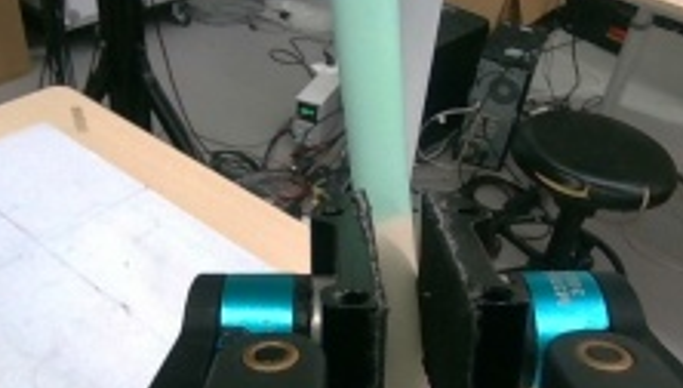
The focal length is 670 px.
Query: Pixel [653, 309] — depth?
Result: 1580 millimetres
Query: pixel [432, 170] vs the utensil at [361, 41], which is further away
Result: Pixel [432, 170]
Query: Judge whether pixel [509, 371] lies more than 50 millimetres away from the camera. Answer yes or no.
Result: Yes
Query: Need depth of pixel [90, 220] from the camera.
Result: 668 millimetres
Query: So how far away from us is pixel [235, 263] in this picture?
Result: 638 millimetres
